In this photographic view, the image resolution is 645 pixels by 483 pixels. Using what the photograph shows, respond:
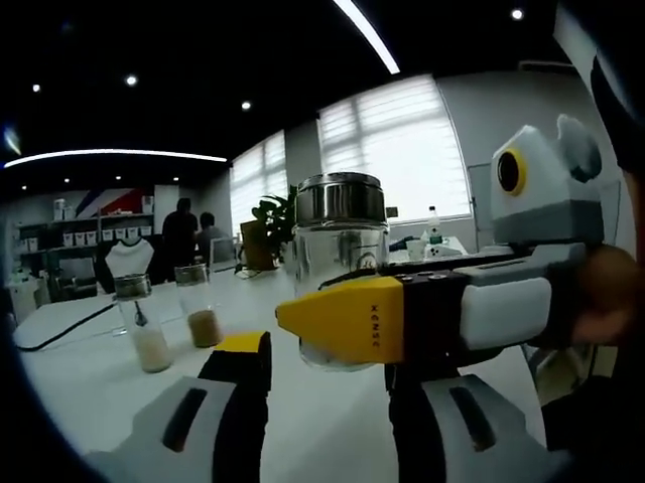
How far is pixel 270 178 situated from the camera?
330.1cm

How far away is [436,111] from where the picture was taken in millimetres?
1821

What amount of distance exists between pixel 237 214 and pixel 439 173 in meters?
3.572

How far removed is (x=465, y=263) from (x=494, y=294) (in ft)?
0.212

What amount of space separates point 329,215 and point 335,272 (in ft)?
0.075

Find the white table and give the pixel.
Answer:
(82, 372)

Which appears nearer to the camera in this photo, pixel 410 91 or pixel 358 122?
pixel 410 91

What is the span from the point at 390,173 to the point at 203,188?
475.3 centimetres

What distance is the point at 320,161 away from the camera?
2.694 meters

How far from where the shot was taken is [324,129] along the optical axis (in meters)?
2.669

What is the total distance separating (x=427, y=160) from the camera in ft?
6.504

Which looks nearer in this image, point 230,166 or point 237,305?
point 237,305

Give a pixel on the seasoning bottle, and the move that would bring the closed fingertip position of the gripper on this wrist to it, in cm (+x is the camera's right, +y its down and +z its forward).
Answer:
[341,264], offset (0.7, -4.1, -4.0)

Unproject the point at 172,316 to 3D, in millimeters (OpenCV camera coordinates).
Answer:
(-358, 176, 364)

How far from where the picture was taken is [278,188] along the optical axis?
3212 mm

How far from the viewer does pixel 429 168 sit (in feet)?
6.501

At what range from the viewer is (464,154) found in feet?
5.585

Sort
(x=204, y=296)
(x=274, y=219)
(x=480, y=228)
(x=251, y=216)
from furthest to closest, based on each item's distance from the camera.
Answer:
(x=251, y=216)
(x=480, y=228)
(x=274, y=219)
(x=204, y=296)

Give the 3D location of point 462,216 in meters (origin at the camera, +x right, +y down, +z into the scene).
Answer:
(1.321, -0.226, 1.808)
